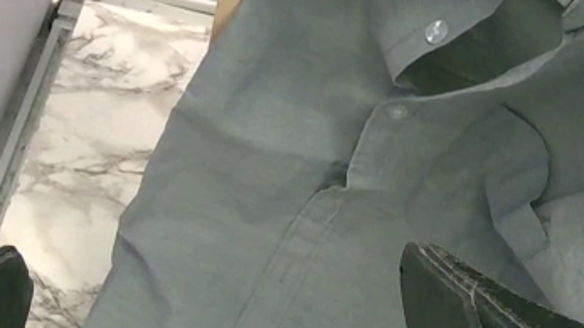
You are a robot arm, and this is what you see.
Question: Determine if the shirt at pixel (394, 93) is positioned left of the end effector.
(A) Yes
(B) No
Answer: (B)

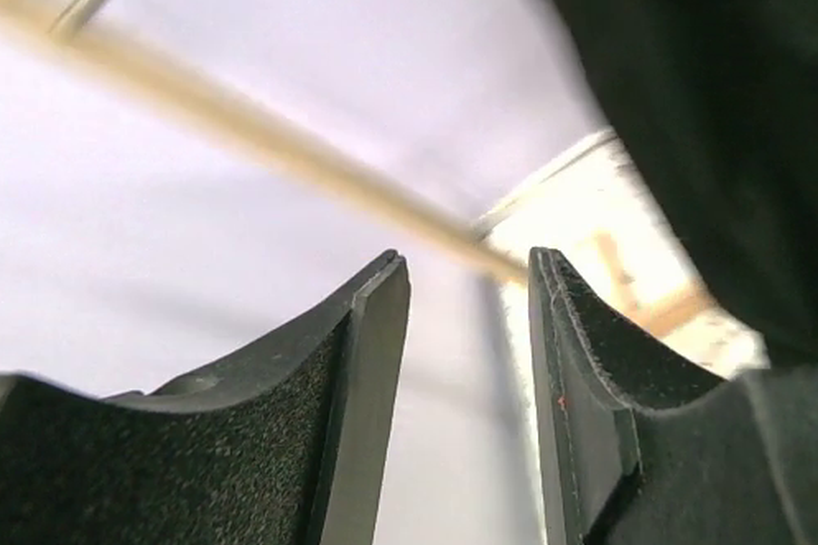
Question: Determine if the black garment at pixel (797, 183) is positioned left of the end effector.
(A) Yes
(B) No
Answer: (B)

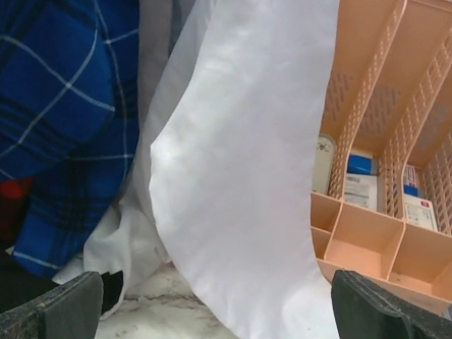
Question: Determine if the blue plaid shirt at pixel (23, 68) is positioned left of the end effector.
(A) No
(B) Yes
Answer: (B)

